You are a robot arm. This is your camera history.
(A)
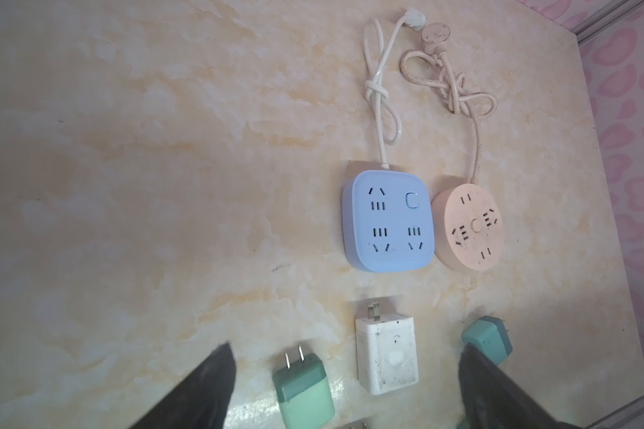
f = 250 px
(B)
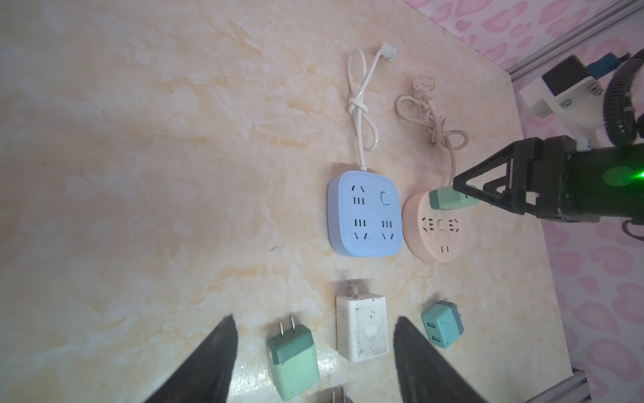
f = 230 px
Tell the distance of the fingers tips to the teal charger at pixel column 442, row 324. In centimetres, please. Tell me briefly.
About 29.0 centimetres.
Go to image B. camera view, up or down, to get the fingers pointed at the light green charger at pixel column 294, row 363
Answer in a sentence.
The gripper should go down.
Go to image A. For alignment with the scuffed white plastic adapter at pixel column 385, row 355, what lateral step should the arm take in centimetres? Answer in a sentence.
My estimate is 4.0 centimetres right.
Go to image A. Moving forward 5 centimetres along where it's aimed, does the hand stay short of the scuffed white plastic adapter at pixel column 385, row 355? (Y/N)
Y
